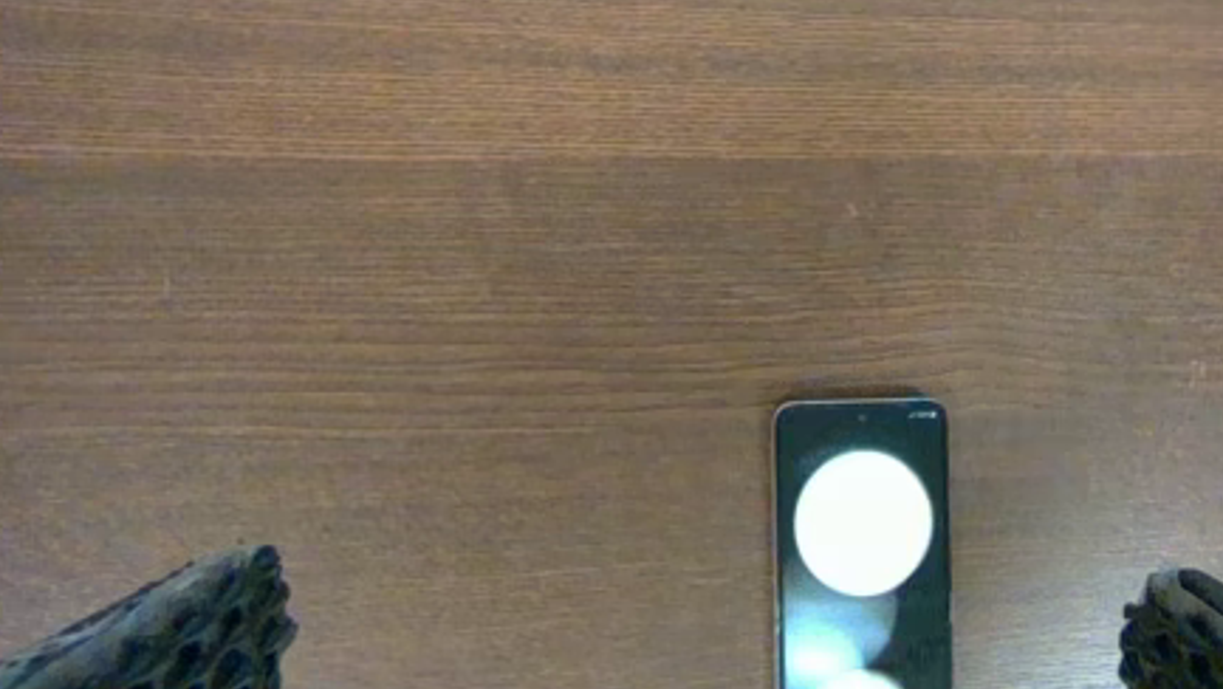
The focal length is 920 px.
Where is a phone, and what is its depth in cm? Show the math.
Location: (860, 450)
Edge pixels: (778, 597), (950, 595)
Span in pixels = √((950 − 778)² + (597 − 595)²) = 172 px
True span ≈ 7.0 cm
Distance = focal length × true span / span in pixels = 920 × 7.0 / 172 = 37.4 cm
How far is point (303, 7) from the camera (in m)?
0.347
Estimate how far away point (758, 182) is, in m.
0.372
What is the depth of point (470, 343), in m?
0.348
